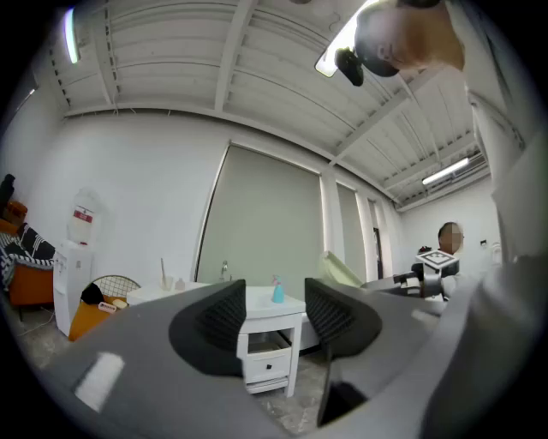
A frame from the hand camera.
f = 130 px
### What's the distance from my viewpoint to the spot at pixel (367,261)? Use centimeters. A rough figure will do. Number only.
201

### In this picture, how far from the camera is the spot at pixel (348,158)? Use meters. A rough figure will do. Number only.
2.03

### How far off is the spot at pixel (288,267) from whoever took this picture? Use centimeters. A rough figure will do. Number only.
146

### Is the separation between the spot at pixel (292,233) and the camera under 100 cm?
No

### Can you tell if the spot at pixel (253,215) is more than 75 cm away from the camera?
Yes

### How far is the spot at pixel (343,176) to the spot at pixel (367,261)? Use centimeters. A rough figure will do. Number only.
164

